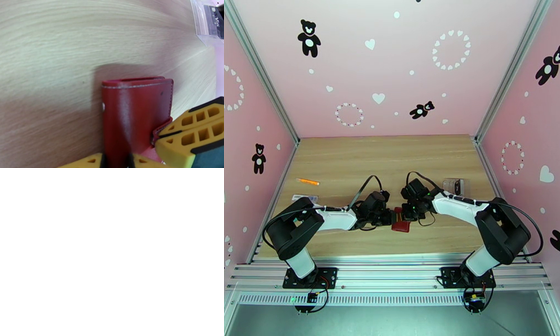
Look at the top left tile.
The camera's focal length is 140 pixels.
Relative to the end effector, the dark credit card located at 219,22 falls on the right.
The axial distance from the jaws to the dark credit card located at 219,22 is 197 mm.
